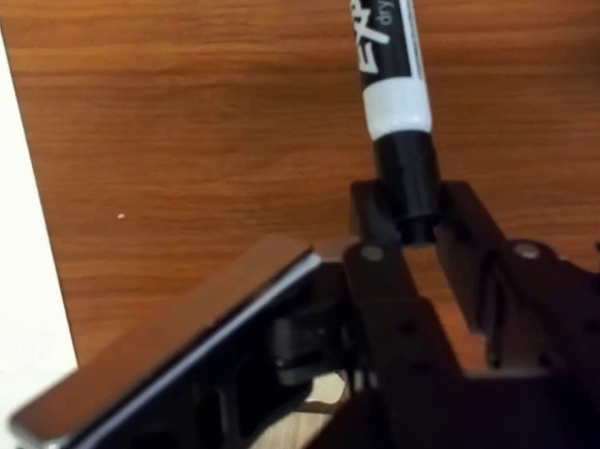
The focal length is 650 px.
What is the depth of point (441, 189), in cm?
16.3
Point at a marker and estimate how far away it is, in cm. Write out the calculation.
Pixel: (395, 93)
Opposite edges: (355, 45), (416, 35)
Size in pixels = √((416 - 355)² + (45 - 35)²) = 62 px
True size ≈ 1.6 cm
Depth = focal length · true size / size in pixels = 650 · 1.6 / 62 = 16.8 cm
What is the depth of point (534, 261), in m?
0.127
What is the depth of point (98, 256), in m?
0.279
